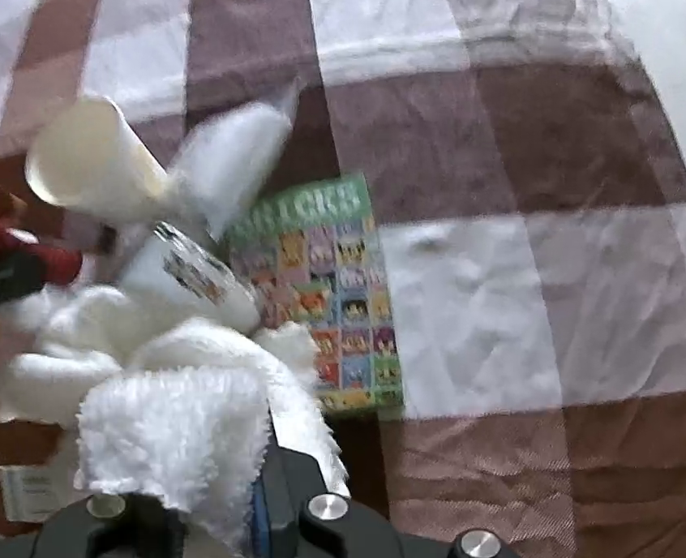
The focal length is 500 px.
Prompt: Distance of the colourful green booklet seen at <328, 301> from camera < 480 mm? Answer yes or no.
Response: Yes.

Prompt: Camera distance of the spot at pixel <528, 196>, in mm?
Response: 272 mm.

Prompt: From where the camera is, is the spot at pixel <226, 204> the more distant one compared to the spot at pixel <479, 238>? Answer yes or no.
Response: No.

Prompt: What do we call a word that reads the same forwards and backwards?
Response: It's called a palindrome, like "level".

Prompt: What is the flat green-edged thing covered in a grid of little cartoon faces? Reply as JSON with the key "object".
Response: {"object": "sticker booklet"}

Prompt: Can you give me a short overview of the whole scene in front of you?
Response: A surface is covered with a wrinkled brown and white checked cloth, and its right side is mostly clear. On the left is a cluster of things: pale cups, a white fluffy cloth, something red and black, and a green-edged sheet or booklet with rows of small cartoon faces. Dark gripper parts show along the bottom edge.

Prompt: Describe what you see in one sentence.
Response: My gripper is holding a fluffy white cloth over a brown and white checked tablecloth, near paper cups and a colourful green-edged booklet.

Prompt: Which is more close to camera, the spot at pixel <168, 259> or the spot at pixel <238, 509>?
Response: The spot at pixel <238, 509>.

